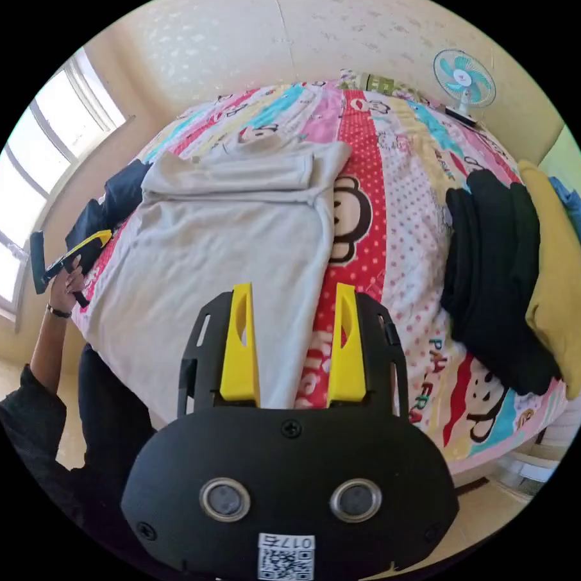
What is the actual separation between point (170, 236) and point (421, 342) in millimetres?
553

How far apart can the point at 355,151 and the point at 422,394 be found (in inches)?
22.89

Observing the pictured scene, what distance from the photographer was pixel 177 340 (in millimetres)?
273

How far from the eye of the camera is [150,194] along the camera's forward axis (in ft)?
1.45

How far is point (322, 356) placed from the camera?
0.23 metres

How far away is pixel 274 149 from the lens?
1.496ft

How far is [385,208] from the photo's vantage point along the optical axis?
0.32 m

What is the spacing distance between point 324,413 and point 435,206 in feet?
1.54

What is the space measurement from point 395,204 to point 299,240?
227 mm

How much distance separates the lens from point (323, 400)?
206 mm

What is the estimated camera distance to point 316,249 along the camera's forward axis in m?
0.31

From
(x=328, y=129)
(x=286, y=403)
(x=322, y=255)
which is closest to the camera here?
(x=286, y=403)

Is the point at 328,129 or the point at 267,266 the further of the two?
the point at 328,129

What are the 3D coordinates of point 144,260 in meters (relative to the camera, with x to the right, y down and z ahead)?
(-0.374, -0.078, 0.368)

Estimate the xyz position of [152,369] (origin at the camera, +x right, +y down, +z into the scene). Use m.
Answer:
(-0.256, 0.147, 0.257)

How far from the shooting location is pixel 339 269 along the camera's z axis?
0.937ft

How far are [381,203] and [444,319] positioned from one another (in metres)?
0.26

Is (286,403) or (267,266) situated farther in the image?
(267,266)

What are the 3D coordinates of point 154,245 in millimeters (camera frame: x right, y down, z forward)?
(-349, -116, 376)

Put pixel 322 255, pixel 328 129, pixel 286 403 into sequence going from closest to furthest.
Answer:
1. pixel 286 403
2. pixel 322 255
3. pixel 328 129

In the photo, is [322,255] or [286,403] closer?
[286,403]

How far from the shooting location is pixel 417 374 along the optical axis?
0.20 meters

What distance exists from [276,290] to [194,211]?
31.4 centimetres
